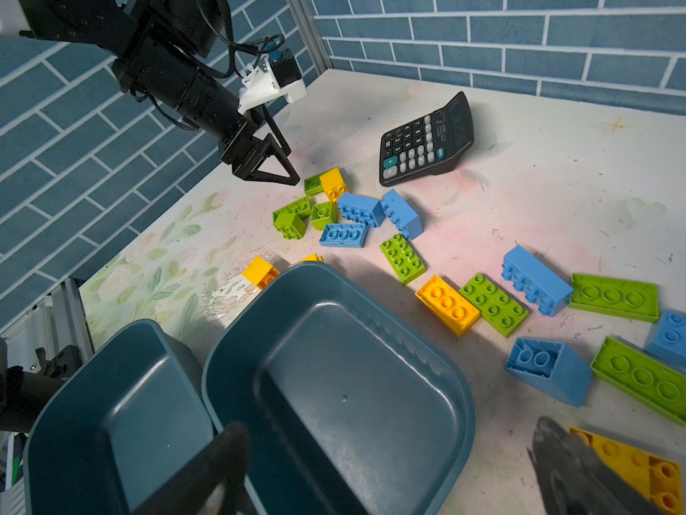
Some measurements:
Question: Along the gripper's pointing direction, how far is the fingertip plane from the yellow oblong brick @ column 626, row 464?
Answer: 5.7 cm

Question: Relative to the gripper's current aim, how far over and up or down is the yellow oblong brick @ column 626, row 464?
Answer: Right: 16.7 cm, then down: 11.2 cm

